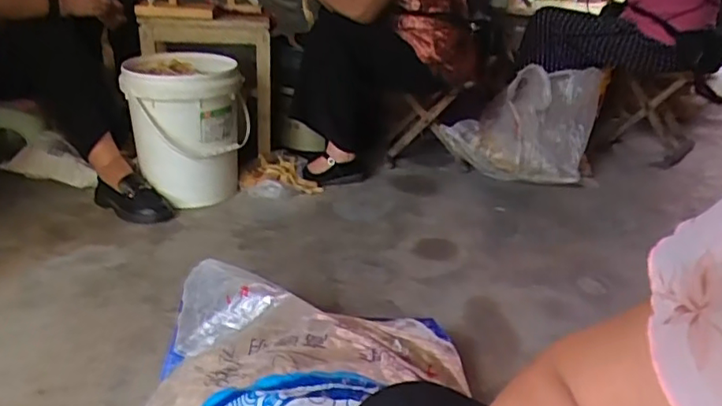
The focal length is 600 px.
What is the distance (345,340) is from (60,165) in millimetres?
1303

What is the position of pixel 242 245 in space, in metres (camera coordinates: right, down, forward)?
(-0.283, 0.102, 1.425)

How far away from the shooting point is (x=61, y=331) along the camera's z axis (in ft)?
3.551

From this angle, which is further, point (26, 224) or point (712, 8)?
point (712, 8)

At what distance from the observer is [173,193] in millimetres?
1587

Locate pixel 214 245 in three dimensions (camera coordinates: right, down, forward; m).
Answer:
(-0.350, 0.101, 1.431)

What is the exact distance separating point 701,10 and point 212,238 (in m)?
1.708

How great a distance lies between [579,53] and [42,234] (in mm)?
1713

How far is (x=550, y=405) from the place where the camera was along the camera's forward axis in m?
0.313

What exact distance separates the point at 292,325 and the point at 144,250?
72.7cm

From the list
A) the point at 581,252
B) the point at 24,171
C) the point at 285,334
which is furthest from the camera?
the point at 24,171

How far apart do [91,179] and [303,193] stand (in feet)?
1.982

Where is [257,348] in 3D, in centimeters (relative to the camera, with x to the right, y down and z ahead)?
(-12.7, 17.9, 73.4)

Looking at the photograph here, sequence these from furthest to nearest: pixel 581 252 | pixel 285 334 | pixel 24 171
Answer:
pixel 24 171, pixel 581 252, pixel 285 334

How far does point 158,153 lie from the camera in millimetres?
1521

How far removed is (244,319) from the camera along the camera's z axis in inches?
32.48

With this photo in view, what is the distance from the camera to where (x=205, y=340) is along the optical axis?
2.764 ft

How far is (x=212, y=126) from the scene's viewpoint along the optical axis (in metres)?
1.478

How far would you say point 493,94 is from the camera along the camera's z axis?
2041mm

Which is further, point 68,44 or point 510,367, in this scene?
point 68,44

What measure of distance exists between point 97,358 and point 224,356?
1.441ft

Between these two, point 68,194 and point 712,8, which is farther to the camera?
point 712,8

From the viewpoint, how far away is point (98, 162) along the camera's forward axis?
1543 mm
